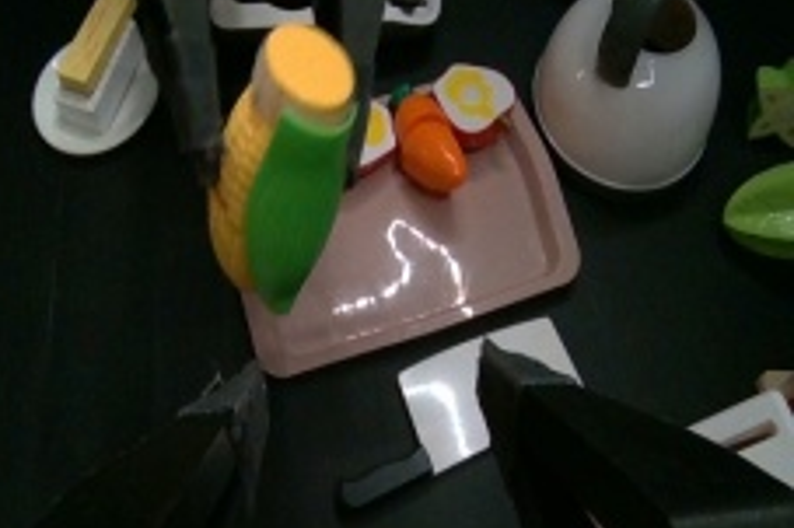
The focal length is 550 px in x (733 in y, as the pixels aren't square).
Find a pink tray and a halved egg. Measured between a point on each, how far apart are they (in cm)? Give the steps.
Pink tray: at (477, 291), depth ≈ 33.9 cm
Halved egg: at (470, 103), depth ≈ 36.5 cm
Offset in the image plane ≈ 9.5 cm
Depth offset = 36.5 - 33.9 = 2.6 cm
Straight-line distance = √(offset in the image plane² + depth offset²) = √(9.5² + 2.6²) = 9.8 cm
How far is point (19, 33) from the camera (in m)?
0.453
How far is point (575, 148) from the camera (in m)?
0.356
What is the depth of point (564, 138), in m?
0.360
